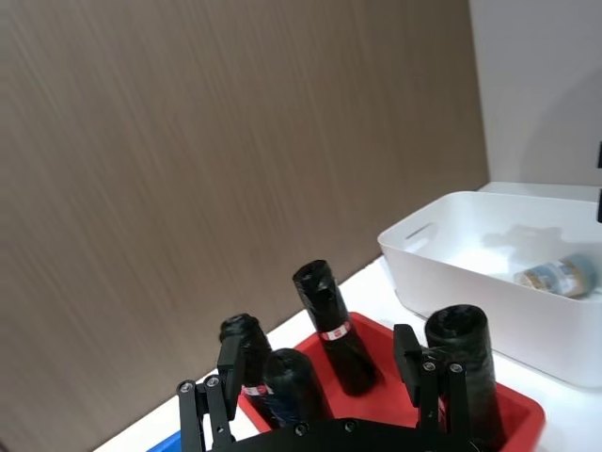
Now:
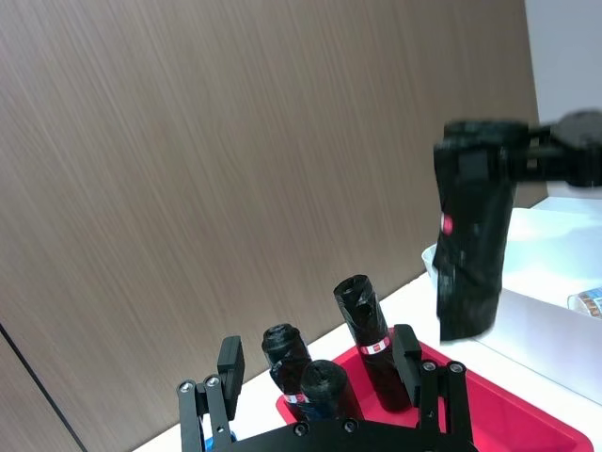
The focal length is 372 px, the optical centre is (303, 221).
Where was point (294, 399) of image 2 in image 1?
[256, 391]
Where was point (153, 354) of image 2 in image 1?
[98, 354]
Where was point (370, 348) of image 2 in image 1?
[330, 334]
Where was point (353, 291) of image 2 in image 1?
[312, 277]
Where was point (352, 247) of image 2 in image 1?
[308, 232]
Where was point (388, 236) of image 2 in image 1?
[344, 221]
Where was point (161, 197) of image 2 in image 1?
[101, 182]
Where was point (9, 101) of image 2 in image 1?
out of view
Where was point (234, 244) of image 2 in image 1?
[185, 232]
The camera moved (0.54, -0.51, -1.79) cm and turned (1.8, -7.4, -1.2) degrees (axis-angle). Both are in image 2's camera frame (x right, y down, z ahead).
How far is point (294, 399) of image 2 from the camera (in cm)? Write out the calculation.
Match in image 1: (256, 391)
Lens distortion: small
With the camera's turn undone = (256, 391) rotated by (-1.8, 7.4, 1.2) degrees = (300, 403)
Disparity in x = 300 - 294 = 6 px, too small to triangulate
Estimated depth ≈ 37.7 cm
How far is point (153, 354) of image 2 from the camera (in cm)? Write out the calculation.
Match in image 1: (98, 354)
Lens distortion: small
With the camera's turn undone = (98, 354) rotated by (-1.8, 7.4, 1.2) degrees = (152, 355)
Disparity in x = 152 - 153 = -1 px, too small to triangulate
Estimated depth ≈ 51.1 cm
